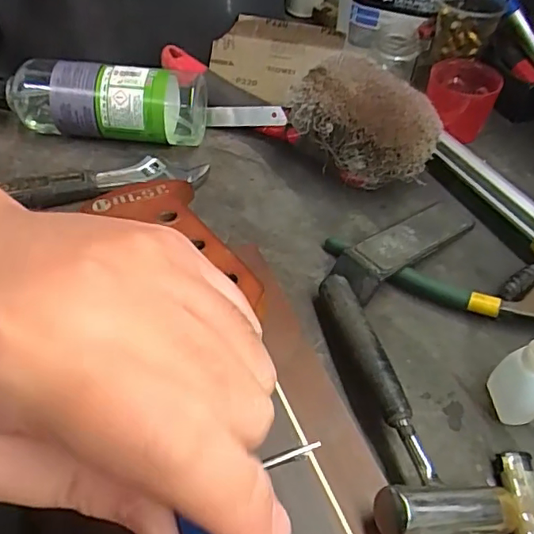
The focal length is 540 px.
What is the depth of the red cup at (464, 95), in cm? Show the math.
Edge pixels: (483, 63), (448, 133)
Real size ≈ 7.6 cm
Size in pixels = √((483 - 448)² + (133 - 63)²) = 78 px
Depth = focal length · real size / size in pixels = 540 · 7.6 / 78 = 52.6 cm
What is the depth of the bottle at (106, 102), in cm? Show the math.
Edge pixels: (5, 93), (206, 111)
Real size ≈ 18.2 cm
Size in pixels = √((206 - 5)² + (111 - 93)²) = 202 px
Depth = focal length · real size / size in pixels = 540 · 18.2 / 202 = 48.7 cm
